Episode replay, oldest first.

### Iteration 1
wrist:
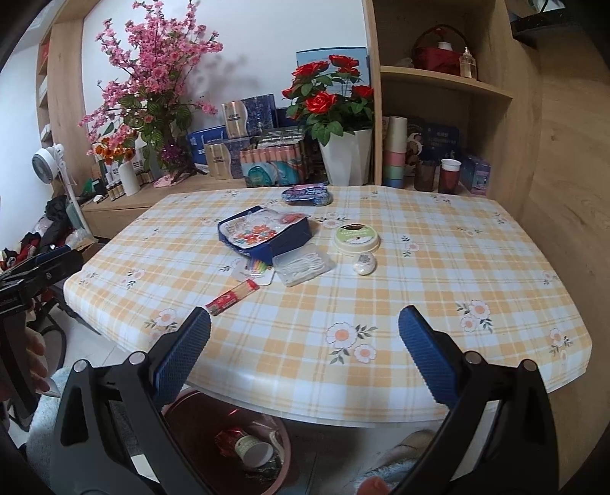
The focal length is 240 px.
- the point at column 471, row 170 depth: 0.635 m.
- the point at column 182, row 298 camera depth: 0.347 m.
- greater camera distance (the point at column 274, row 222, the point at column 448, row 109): The point at column 448, row 109.

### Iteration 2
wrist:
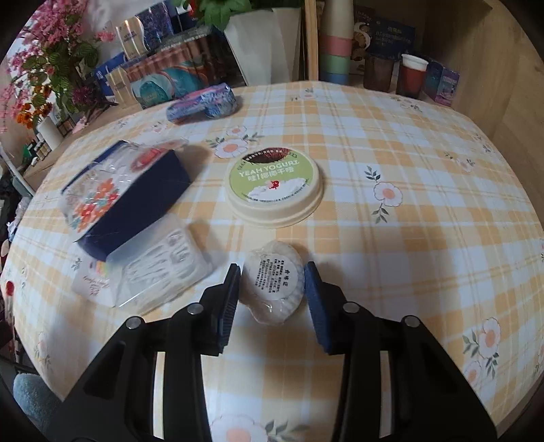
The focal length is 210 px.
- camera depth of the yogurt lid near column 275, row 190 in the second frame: 0.163 m.
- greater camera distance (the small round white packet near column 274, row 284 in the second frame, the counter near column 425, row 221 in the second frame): The counter.
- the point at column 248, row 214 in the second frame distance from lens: 0.163 m.
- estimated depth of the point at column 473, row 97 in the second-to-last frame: 0.592 m.
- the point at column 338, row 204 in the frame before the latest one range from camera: 0.576 m.
